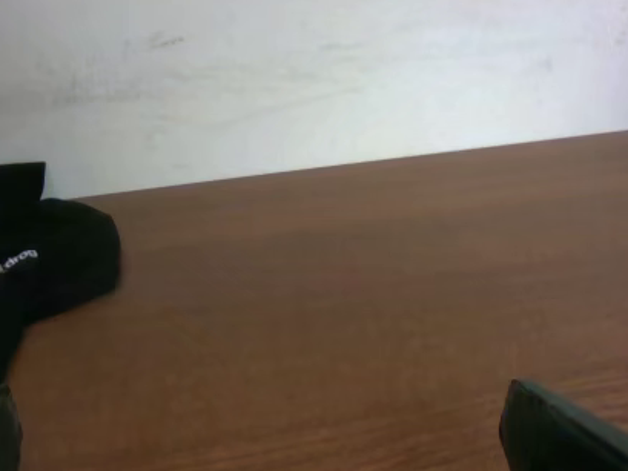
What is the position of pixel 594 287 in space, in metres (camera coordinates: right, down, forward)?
(0.216, 0.040, 0.408)

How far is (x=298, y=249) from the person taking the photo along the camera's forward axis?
0.468 metres

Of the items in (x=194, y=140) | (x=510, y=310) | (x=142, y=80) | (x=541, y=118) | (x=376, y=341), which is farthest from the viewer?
(x=541, y=118)

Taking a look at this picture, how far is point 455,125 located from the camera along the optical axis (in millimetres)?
643

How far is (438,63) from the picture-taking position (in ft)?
1.968

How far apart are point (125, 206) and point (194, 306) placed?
0.732ft

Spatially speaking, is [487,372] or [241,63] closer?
[487,372]

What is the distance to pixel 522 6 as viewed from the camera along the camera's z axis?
1.922 feet

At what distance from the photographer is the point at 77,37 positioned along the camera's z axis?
50.7 centimetres

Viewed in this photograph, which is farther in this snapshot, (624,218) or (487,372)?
(624,218)

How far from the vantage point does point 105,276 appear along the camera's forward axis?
1.364ft

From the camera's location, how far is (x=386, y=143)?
2.090 ft

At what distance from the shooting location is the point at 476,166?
616 mm

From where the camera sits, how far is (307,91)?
0.585m

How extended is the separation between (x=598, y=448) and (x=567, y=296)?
1.182ft

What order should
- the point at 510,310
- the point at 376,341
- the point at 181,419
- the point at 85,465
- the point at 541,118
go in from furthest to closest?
the point at 541,118 → the point at 510,310 → the point at 376,341 → the point at 181,419 → the point at 85,465

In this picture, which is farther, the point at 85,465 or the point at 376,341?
the point at 376,341

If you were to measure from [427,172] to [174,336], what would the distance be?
0.369m

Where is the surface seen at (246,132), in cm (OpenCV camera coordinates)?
(-8.2, -12.4, 59.5)

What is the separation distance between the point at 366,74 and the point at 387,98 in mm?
42

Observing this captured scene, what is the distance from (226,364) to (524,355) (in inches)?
7.88

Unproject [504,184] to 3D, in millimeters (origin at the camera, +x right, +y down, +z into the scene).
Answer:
(207, -56, 568)

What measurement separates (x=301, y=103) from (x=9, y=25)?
326 mm
